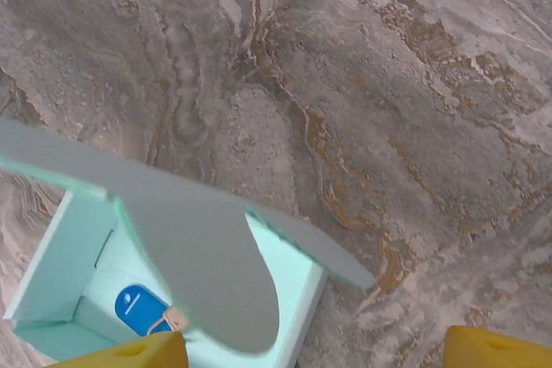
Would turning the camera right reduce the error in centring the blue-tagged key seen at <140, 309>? no
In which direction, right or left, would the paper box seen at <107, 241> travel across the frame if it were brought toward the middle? right
